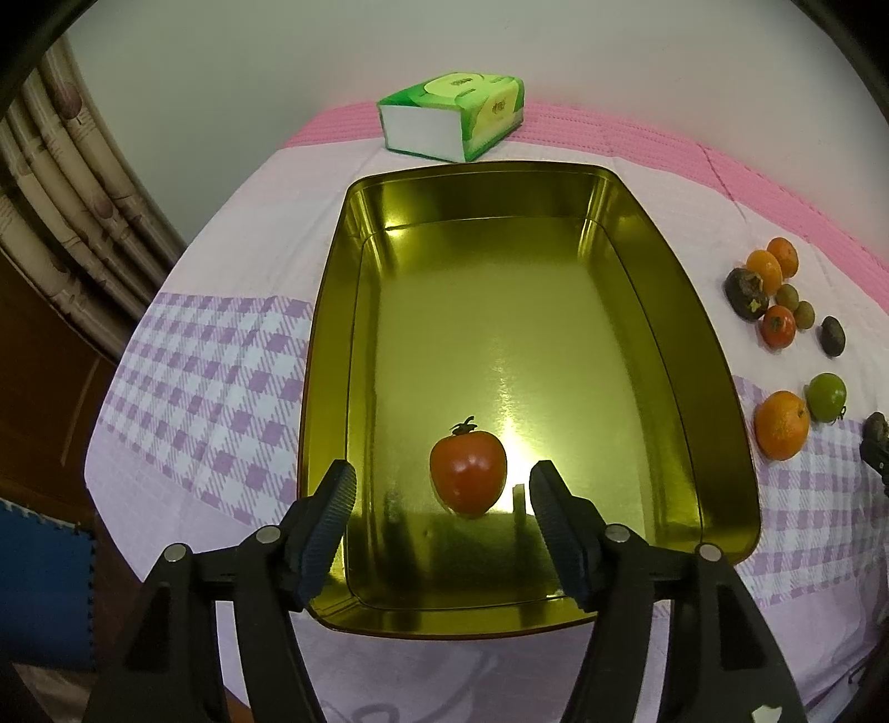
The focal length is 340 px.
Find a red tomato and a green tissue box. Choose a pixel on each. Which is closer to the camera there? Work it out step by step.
Red tomato: pixel (467, 462), depth ≈ 12.7 cm
Green tissue box: pixel (452, 116), depth ≈ 22.7 cm
Compare the depths: 12.7 < 22.7
Closer to the camera: red tomato
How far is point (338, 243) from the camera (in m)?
0.165
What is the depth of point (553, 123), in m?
0.309
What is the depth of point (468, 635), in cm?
8.2
